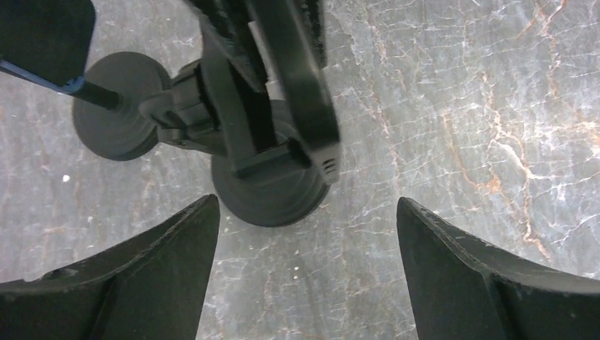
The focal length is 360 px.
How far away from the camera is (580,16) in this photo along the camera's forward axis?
272 millimetres

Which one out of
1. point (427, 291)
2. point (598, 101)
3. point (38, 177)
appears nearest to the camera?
point (427, 291)

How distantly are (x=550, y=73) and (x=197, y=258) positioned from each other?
0.970 ft

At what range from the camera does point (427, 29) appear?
30.3 cm

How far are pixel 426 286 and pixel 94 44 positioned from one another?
1.410 ft

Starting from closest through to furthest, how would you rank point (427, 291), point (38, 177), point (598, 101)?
1. point (427, 291)
2. point (598, 101)
3. point (38, 177)

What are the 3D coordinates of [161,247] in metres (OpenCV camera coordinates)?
(-0.036, 0.020, 0.095)

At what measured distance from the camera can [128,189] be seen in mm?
366

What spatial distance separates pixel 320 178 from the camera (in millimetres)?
303

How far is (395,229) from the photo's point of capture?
29.2cm

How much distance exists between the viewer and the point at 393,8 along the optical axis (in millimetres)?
314

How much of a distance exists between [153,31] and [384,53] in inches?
9.53

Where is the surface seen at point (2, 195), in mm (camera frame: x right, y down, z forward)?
(-330, 29, 410)

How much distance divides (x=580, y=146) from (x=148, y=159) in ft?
1.24

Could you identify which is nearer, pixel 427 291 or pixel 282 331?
pixel 427 291

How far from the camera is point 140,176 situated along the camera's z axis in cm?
36.4

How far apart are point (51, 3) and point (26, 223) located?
276 mm

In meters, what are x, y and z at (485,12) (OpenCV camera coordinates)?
(0.155, -0.132, 0.292)

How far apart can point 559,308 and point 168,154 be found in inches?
13.82

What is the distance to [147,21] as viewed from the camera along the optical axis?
38.5cm

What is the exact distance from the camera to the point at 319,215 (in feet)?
1.02

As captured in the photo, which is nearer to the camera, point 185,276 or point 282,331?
point 185,276
